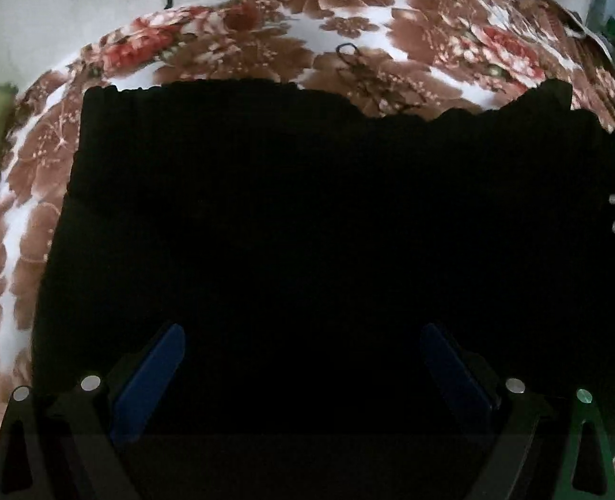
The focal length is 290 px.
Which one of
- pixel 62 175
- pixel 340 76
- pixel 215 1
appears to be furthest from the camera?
pixel 215 1

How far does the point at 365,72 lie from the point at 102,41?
47.4cm

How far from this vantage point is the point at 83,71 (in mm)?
299

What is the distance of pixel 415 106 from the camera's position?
0.915 ft

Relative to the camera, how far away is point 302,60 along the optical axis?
0.314 meters

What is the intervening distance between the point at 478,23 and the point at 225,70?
0.498 m

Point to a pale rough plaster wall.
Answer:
(59, 1)

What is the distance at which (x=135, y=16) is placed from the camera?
0.330m

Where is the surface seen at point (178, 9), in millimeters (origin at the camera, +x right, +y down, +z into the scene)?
(-225, -423, 342)

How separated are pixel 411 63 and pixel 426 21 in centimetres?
15.0

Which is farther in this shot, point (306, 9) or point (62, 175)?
point (306, 9)

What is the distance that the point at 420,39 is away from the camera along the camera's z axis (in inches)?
13.39

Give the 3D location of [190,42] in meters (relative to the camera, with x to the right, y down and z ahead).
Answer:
(-0.169, -0.301, 0.319)

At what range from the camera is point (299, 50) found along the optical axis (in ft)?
1.056

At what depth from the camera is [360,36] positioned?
335mm

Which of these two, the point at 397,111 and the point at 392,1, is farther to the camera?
the point at 392,1

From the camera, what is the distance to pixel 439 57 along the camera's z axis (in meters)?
0.333

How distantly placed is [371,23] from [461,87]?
0.177 metres
